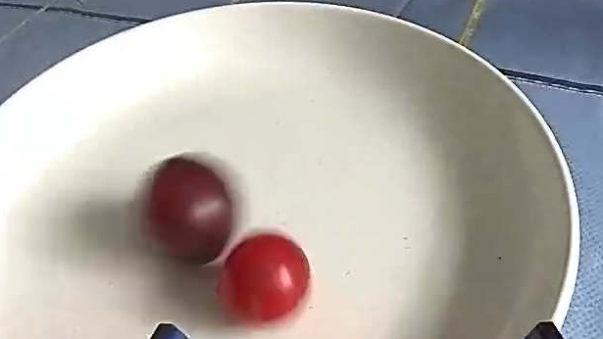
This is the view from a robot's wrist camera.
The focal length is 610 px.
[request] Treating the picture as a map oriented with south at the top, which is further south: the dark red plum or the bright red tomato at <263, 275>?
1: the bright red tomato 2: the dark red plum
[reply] 2
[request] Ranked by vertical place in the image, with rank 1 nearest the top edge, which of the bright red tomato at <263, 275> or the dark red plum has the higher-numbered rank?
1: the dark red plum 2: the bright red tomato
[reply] 2
